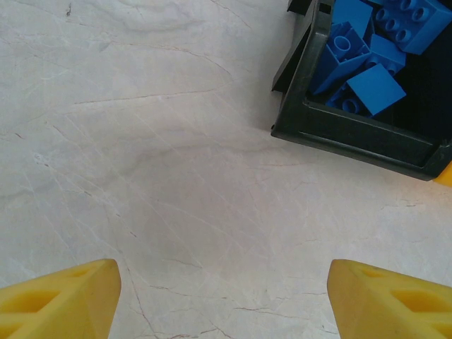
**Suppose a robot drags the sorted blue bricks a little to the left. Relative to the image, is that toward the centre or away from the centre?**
toward the centre

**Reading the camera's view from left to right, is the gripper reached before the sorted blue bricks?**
yes

